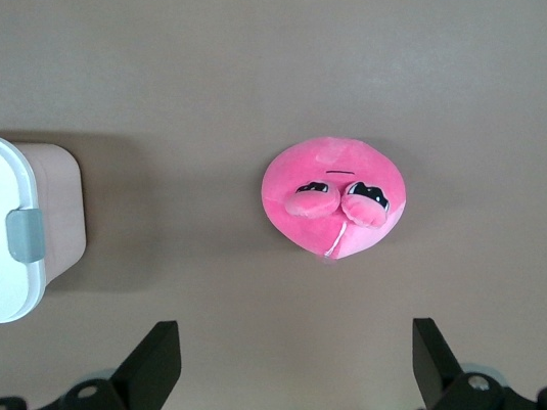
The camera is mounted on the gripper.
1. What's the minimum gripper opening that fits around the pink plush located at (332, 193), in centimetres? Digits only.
16.3
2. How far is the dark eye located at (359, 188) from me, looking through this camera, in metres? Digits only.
0.441
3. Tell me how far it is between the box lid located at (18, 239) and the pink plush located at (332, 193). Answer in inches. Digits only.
15.0
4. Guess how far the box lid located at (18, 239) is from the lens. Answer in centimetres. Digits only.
46.8
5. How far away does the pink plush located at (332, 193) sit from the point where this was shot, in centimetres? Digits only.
42.7
